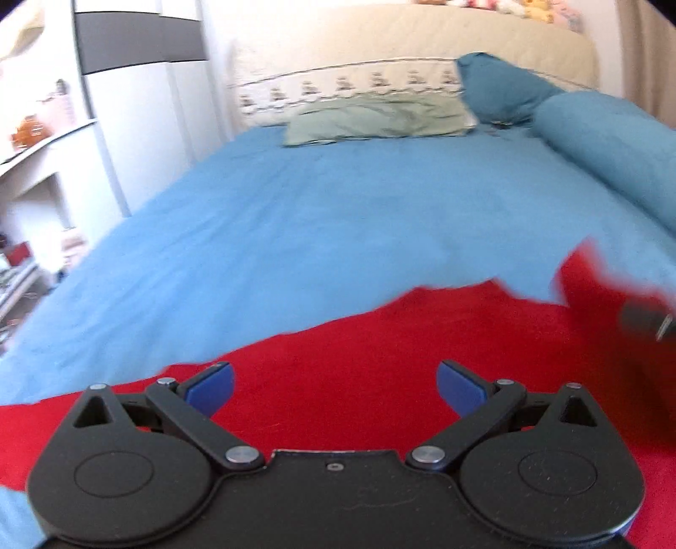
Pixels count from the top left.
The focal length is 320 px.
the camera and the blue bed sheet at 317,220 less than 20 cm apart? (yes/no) no
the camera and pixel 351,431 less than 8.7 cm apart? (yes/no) no
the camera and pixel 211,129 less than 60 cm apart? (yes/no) no
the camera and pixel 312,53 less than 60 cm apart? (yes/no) no
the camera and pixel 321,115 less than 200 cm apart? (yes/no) yes
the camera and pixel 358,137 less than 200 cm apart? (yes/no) yes
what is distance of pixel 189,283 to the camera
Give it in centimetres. around 37.8 cm
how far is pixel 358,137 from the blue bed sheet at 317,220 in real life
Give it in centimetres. around 58.1 cm
